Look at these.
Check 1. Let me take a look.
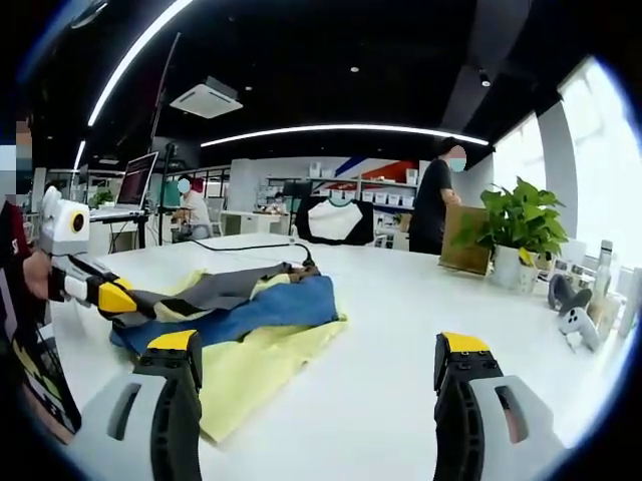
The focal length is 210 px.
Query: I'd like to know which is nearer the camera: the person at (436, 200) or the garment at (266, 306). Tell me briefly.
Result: The garment is closest.
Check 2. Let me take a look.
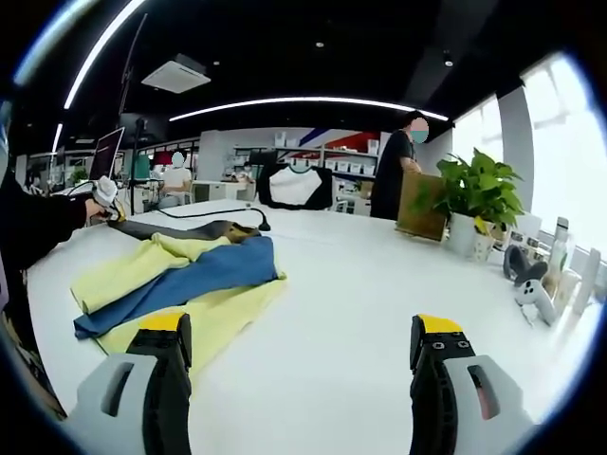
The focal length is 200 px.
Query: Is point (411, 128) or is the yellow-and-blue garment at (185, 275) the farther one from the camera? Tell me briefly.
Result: Point (411, 128) is deeper.
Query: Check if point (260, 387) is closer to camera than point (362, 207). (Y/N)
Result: Y
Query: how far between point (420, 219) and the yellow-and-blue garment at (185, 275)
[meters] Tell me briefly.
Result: About 0.80 m apart.
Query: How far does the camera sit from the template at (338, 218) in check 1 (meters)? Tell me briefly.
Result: 1.22 m.
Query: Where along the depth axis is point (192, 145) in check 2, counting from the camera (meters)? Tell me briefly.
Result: The depth is 5.74 m.
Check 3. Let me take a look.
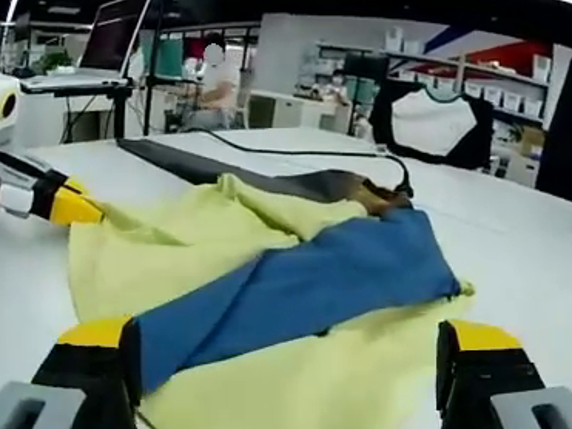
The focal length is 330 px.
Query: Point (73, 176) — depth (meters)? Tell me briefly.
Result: Roughly 0.38 m from the viewpoint.
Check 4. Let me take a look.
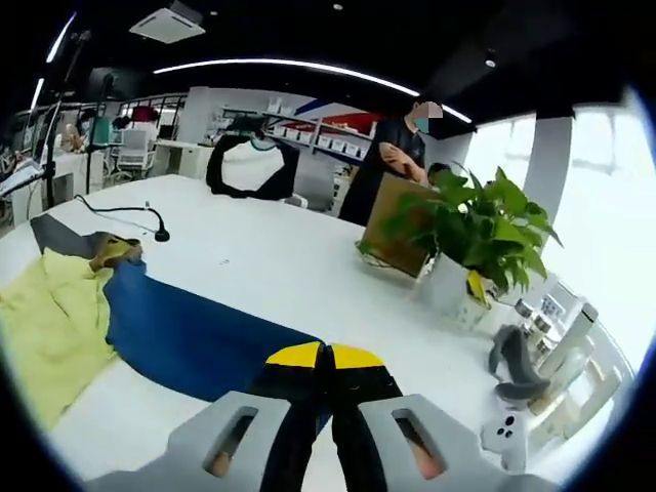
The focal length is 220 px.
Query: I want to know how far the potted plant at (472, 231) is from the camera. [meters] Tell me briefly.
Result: About 0.34 m.
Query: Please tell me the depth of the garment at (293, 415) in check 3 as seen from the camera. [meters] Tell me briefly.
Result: About 0.13 m.
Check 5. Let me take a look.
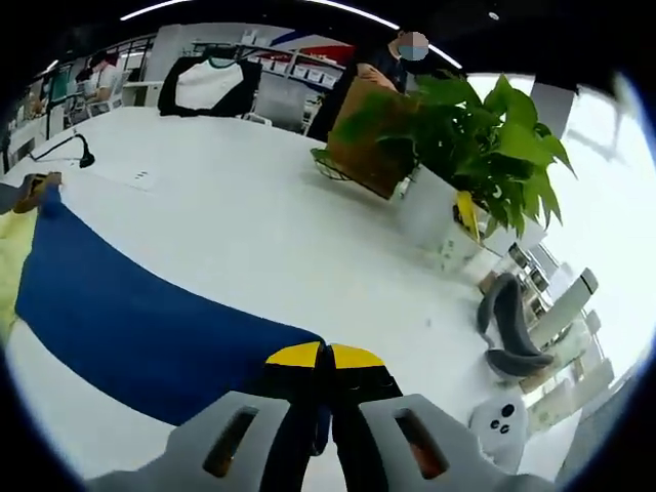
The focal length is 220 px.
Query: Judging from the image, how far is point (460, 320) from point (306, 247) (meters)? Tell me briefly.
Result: Close to 0.24 m.
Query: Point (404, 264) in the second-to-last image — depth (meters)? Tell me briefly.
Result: About 0.60 m.
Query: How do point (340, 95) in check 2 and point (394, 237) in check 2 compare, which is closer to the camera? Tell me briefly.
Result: Looks like point (394, 237) in check 2.
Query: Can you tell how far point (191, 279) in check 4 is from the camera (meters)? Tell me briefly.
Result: It's 0.31 m away.
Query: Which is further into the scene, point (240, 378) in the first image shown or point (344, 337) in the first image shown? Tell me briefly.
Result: That would be point (344, 337) in the first image shown.
